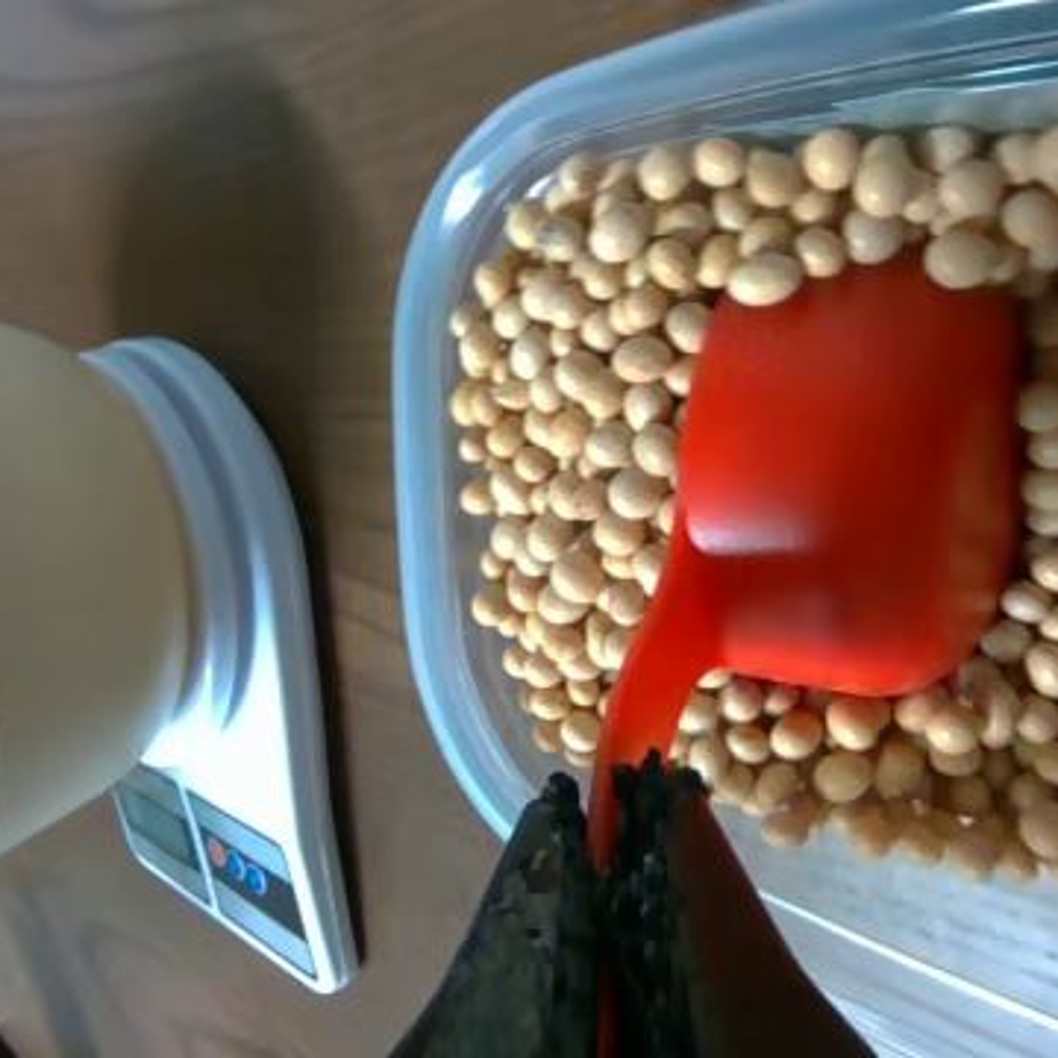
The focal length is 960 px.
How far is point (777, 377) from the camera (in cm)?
11.1
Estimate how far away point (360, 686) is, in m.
0.300
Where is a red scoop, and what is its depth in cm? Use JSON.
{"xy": [841, 548], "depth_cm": 10.7}
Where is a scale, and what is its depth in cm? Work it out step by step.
Pixel: (221, 797)
Edges: (166, 341), (243, 938)
Span in the image = √((243 - 166)² + (938 - 341)²) = 602 px
Actual span ≈ 22.0 cm
Depth = focal length · actual span / span in the image = 960 · 22.0 / 602 = 35.1 cm
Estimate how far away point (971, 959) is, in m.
0.119
